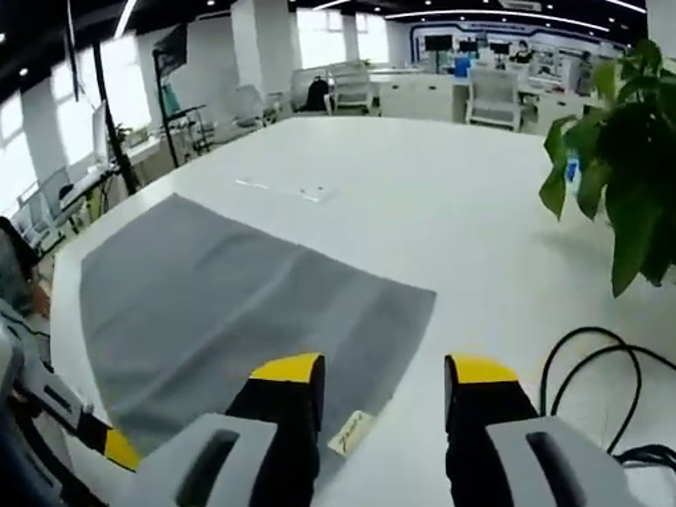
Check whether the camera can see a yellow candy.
no
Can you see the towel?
yes
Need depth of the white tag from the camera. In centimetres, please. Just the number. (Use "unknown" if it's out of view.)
18.4
